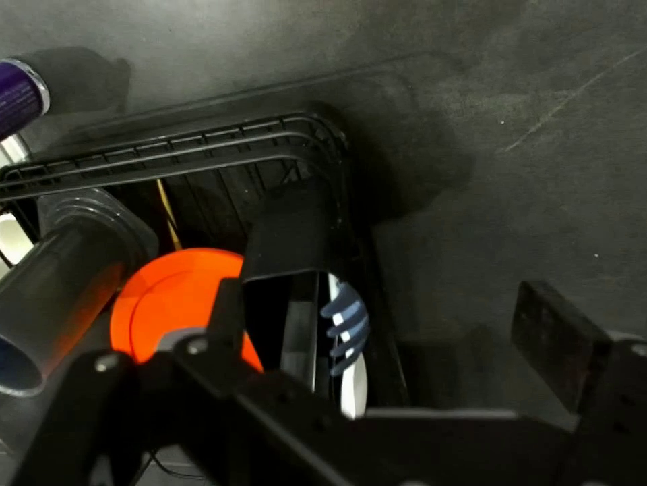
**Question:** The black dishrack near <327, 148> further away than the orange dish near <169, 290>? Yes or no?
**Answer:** no

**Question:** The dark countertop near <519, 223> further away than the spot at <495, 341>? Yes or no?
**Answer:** no

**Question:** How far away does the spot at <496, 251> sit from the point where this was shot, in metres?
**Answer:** 0.381 metres

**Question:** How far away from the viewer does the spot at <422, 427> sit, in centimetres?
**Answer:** 9.2 centimetres

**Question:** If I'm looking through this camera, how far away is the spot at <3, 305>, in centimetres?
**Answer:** 27.5 centimetres

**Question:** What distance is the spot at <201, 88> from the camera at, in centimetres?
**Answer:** 34.4 centimetres

